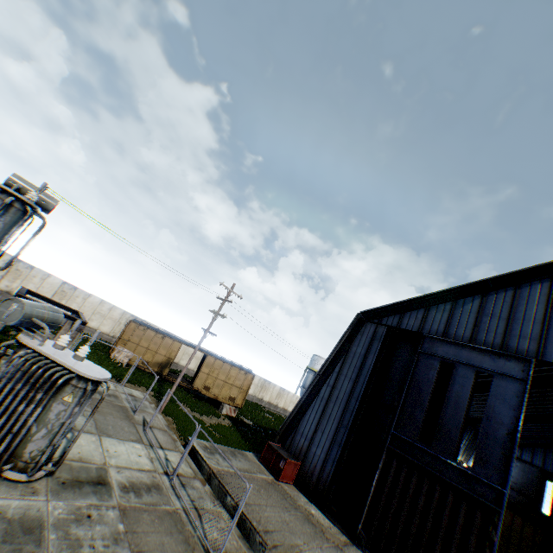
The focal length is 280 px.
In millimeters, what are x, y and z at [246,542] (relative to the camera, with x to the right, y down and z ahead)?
(-1036, 9234, 9609)

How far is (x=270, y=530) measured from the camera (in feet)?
32.8

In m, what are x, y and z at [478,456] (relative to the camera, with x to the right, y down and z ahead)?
(8.47, 7.56, 11.60)

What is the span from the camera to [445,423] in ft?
42.3

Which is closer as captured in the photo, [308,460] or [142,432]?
[142,432]

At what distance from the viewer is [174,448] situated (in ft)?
44.6

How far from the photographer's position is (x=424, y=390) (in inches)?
558

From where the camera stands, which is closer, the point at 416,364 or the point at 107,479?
the point at 107,479

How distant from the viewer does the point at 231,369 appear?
26.9 meters

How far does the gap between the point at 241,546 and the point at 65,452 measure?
6472mm

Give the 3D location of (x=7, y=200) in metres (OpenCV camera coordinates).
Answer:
(-8.91, -2.53, 9.16)

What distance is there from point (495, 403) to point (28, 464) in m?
16.9

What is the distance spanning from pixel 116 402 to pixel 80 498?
8.38 m

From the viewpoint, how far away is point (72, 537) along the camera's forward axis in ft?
21.4

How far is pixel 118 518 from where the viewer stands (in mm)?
7766

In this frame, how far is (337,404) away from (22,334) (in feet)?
50.6

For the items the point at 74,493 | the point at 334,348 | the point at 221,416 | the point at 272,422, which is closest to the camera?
the point at 74,493

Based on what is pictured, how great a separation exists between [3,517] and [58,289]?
24707mm

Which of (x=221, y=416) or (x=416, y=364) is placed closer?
(x=416, y=364)

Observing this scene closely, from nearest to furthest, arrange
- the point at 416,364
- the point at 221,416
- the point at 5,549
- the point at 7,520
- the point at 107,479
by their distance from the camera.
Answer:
the point at 5,549 → the point at 7,520 → the point at 107,479 → the point at 416,364 → the point at 221,416

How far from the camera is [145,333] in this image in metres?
25.2

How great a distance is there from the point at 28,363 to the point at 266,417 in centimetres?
3049

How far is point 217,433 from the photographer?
1955 centimetres
